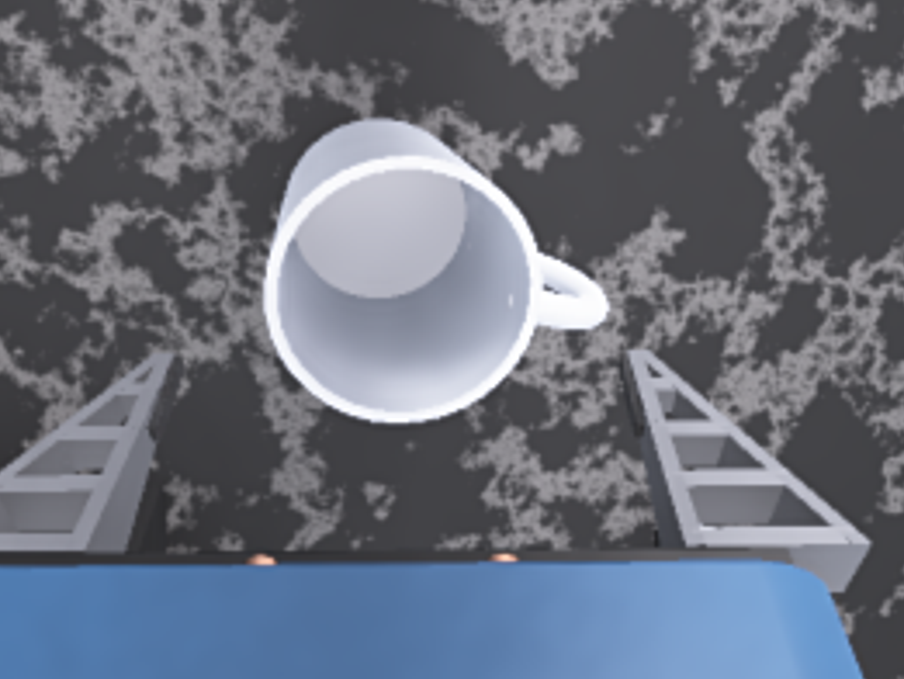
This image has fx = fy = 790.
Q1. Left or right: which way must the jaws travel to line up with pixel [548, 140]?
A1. right

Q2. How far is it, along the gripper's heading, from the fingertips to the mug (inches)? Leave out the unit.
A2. 5.1

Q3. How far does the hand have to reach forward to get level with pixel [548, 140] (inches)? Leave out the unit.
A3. 6.4

